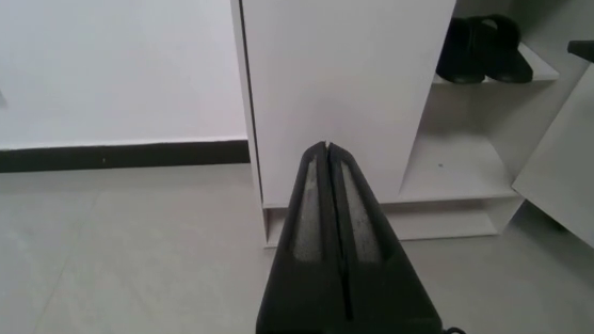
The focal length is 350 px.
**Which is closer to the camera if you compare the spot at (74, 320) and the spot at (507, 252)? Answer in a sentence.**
I'd say the spot at (74, 320).

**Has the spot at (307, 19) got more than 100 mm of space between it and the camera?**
Yes

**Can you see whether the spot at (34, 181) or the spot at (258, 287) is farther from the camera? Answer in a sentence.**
That would be the spot at (34, 181).

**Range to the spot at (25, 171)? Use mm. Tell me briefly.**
Around 728 mm.

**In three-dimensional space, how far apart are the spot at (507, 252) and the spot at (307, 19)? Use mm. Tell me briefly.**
Around 551 mm.

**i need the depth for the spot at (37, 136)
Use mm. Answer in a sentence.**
That's 685 mm.

